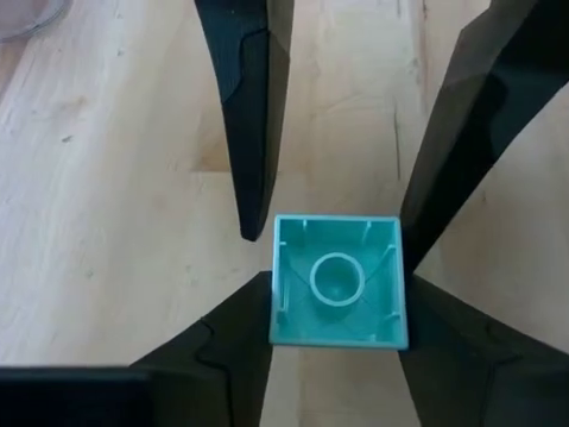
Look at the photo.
Confirm or deny: the small teal block is wider than 1.4 centimetres. Answer yes or no. -> Yes
Distance of the small teal block from the lens? Use cm. Number only. -> 9
